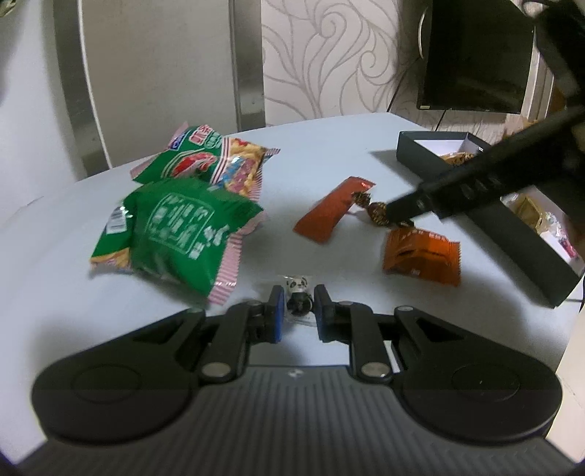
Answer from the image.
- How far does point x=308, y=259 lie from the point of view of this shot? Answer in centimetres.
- Seen from the camera, point x=308, y=259 lies at a depth of 20.9 cm.
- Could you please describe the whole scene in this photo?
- A black gripper reaches in from the bottom over a white table, with a small wrapped item between its fingertips. Green and red packets and several smaller wrapped items lie on the table, and a black bin holding more items is at the right. A second dark robotic arm or gripper, out of focus, reaches in from the right.
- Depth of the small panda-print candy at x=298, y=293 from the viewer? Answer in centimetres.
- In camera coordinates, the small panda-print candy at x=298, y=293 has a depth of 13.2 cm.
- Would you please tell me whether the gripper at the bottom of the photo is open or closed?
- It is nearly closed, with only a narrow gap between its fingertips.
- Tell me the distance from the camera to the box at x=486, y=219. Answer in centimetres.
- The distance between the camera and the box at x=486, y=219 comes out to 22.6 cm.
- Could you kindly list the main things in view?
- Packets, small wrapped items, black bin, white table, two dark grippers
